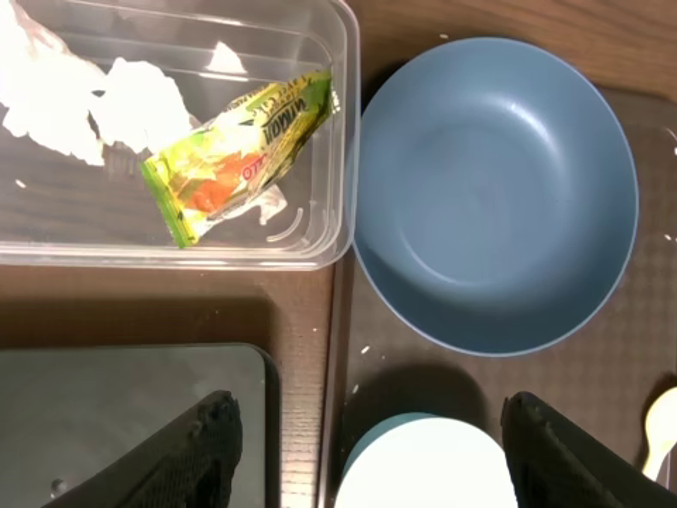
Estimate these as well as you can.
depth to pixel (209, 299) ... 0.307 m
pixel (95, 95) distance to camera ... 0.276 m
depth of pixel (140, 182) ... 0.297 m
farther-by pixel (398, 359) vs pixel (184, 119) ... 0.054 m
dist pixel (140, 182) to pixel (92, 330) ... 0.098 m
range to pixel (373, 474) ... 0.309 m
